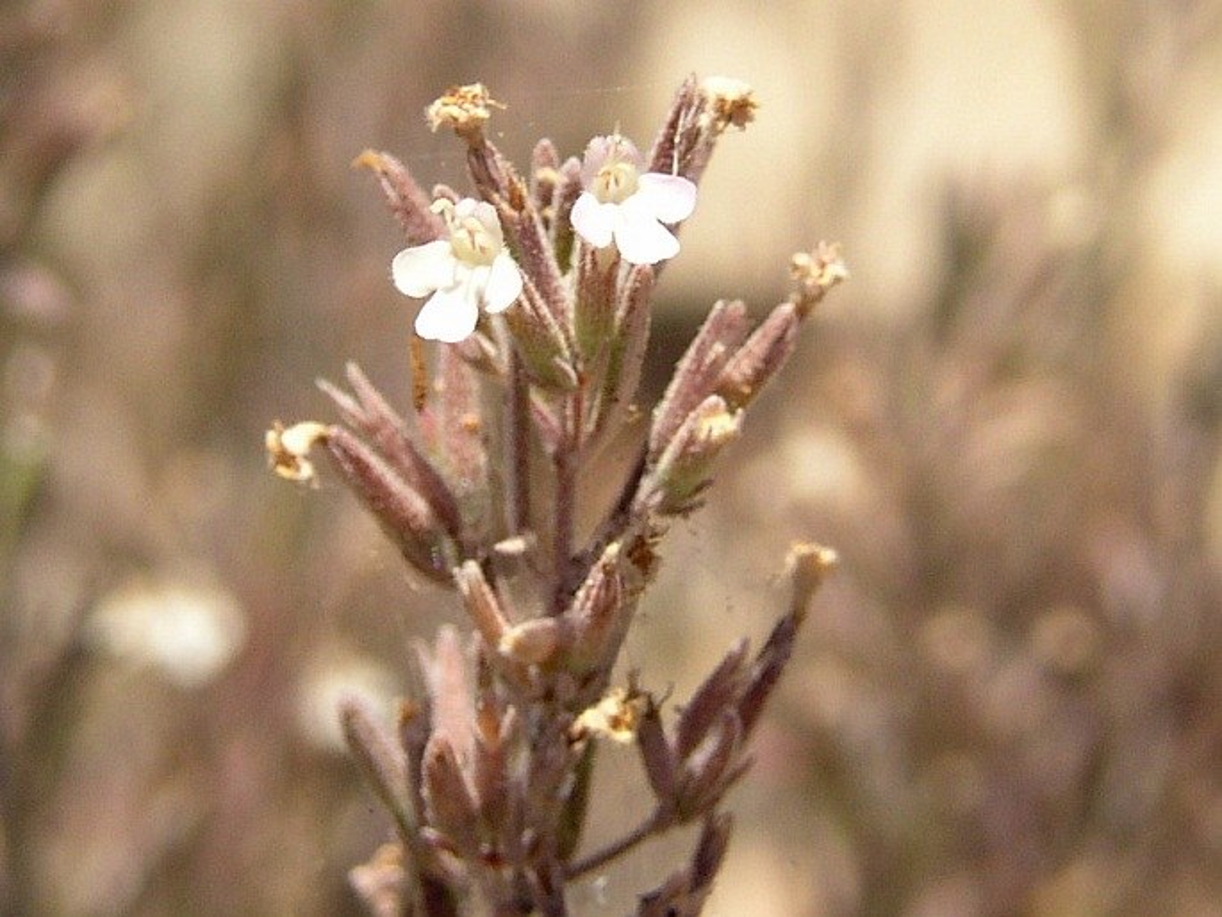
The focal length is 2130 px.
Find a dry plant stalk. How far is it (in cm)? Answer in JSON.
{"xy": [511, 541], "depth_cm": 8.7}
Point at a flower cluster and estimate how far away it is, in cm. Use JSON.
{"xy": [591, 216], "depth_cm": 8.4}
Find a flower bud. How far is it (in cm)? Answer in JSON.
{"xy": [698, 370], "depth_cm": 9.0}
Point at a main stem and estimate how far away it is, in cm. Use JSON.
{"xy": [566, 502], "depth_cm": 8.8}
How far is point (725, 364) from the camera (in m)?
0.090
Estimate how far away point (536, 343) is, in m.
0.084
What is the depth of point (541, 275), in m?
0.086
